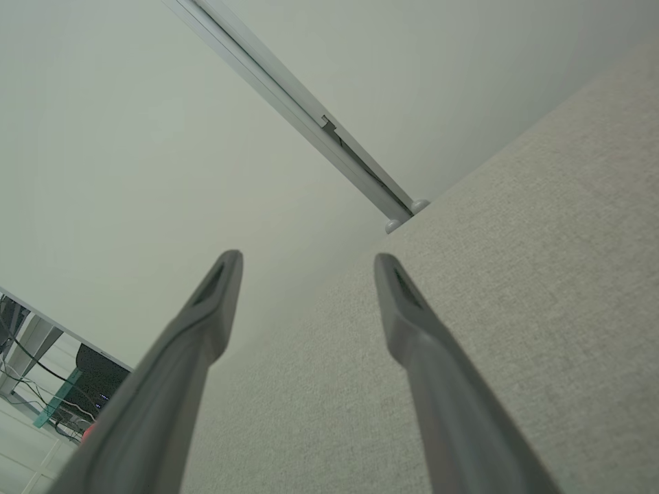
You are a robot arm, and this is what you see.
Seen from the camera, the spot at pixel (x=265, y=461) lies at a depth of 0.298 meters.
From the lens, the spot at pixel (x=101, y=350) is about 1.039 meters away.
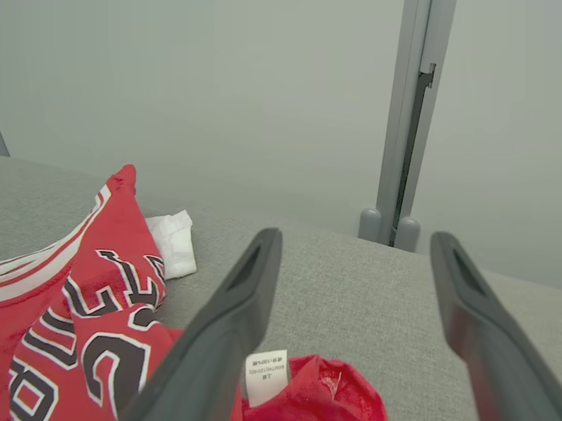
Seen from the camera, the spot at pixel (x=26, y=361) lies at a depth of 0.236 meters.
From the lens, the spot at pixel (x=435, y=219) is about 0.605 meters away.
